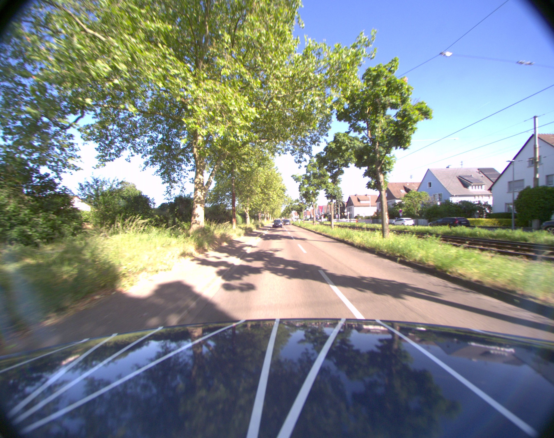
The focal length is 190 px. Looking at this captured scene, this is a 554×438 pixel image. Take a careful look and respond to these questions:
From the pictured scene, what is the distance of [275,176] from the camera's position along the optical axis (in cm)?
2686

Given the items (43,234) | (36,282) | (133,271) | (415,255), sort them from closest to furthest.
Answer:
(36,282) → (133,271) → (415,255) → (43,234)

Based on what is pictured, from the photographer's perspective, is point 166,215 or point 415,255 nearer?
point 415,255

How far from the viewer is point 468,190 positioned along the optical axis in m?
34.5

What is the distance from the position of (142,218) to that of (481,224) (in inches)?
1441

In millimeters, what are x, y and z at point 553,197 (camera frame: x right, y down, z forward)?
(25021, -2159, 17707)

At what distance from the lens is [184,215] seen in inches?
783

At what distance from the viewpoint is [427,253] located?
21.8ft

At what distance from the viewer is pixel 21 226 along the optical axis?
732 cm

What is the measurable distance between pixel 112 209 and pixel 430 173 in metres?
49.7

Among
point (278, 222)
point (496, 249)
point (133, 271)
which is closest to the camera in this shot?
point (133, 271)

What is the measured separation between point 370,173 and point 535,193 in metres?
20.3

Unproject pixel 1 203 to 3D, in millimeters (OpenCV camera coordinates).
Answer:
(-9582, -622, 6746)

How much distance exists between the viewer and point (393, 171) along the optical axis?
386 inches

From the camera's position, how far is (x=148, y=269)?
550cm

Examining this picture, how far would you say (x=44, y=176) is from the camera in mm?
8538

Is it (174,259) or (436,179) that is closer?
(174,259)

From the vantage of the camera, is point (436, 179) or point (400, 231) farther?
point (436, 179)

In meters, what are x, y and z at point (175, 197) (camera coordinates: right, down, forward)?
(-9.82, -2.27, 18.56)

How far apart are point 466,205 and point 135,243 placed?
42157 millimetres

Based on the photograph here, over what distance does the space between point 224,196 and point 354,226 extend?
2257 cm

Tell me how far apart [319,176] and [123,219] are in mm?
17759

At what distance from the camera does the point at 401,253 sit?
6643 millimetres
